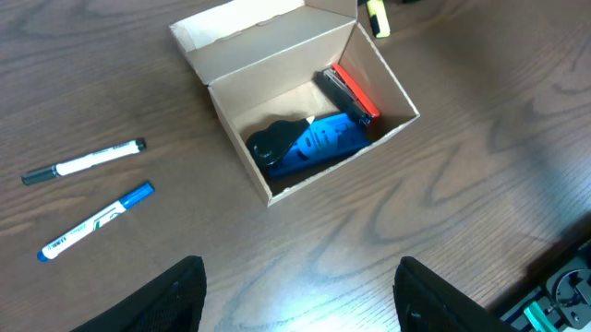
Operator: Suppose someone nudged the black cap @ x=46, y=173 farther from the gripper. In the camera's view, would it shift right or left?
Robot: left
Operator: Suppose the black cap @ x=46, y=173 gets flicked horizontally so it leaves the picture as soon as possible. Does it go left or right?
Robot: left
